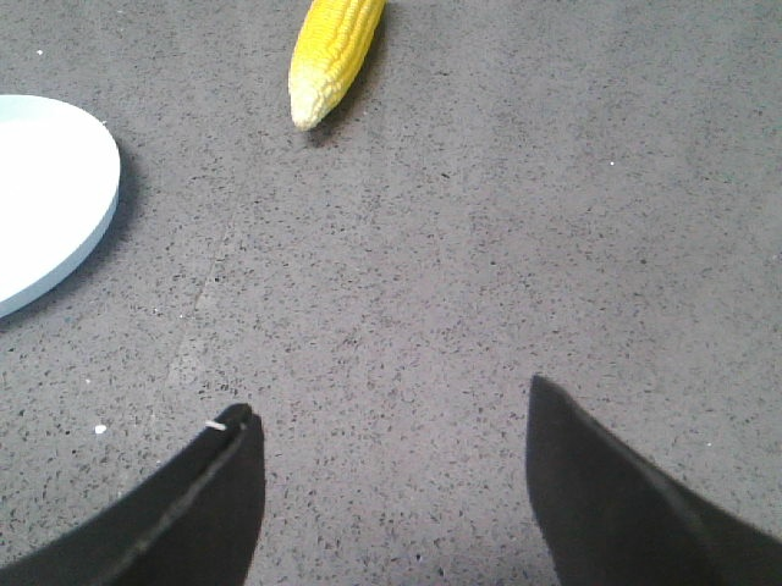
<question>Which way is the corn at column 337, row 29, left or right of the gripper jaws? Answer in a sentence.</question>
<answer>To bring the tool in line with the corn at column 337, row 29, nudge it left.</answer>
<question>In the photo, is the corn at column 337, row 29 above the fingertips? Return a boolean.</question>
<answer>True.</answer>
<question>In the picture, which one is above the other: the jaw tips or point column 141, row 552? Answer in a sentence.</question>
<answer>The jaw tips appear above point column 141, row 552 in the picture.</answer>
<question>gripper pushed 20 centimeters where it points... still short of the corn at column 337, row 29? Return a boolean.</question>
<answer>True</answer>
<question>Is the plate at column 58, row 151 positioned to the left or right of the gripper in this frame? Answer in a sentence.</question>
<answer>With respect to the fingers, the plate at column 58, row 151 is located on the left.</answer>
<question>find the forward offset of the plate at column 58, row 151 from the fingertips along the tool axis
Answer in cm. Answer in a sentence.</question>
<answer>Moving straight along its axis, the tool tip reaches the level of the plate at column 58, row 151 after 28.5 centimeters.</answer>
